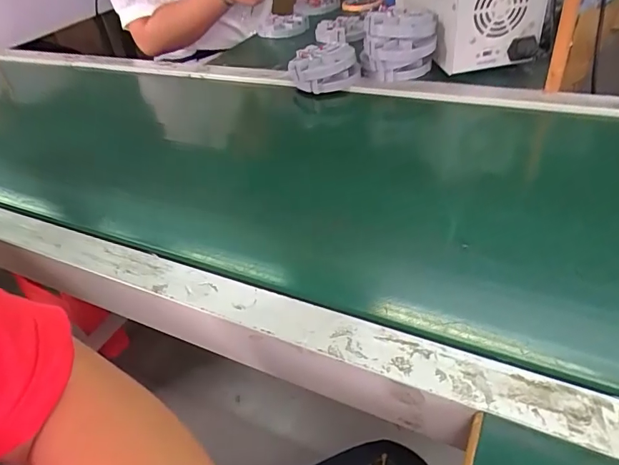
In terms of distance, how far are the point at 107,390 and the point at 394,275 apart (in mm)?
918

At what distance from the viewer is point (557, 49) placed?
57.1 cm

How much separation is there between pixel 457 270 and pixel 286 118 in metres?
0.550

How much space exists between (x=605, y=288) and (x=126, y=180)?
1.181m

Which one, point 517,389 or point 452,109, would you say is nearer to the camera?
point 517,389

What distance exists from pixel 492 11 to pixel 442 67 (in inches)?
3.66

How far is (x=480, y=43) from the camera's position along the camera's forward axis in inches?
25.08

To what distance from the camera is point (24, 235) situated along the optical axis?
478mm

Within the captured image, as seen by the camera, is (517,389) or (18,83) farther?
(18,83)

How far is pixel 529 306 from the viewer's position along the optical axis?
41.40 inches

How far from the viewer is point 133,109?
104.8 cm

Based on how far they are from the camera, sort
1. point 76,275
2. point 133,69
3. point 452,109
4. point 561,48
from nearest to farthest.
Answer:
point 76,275 → point 561,48 → point 452,109 → point 133,69

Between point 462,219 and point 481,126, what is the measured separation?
11.35 inches

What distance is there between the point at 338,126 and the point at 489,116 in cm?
23.8

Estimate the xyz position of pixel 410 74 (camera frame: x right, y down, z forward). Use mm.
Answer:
(156, -245, 703)

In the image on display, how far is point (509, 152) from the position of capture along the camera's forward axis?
0.781m

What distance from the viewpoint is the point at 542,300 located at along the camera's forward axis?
1.039 m

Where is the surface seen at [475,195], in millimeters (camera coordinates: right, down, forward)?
(330, -73, 903)

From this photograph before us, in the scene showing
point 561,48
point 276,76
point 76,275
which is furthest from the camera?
point 276,76

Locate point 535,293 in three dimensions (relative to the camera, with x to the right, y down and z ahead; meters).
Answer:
(0.516, 0.140, 1.040)

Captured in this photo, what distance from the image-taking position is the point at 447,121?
0.720m

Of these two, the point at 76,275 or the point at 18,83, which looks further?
the point at 18,83

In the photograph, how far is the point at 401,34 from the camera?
639mm
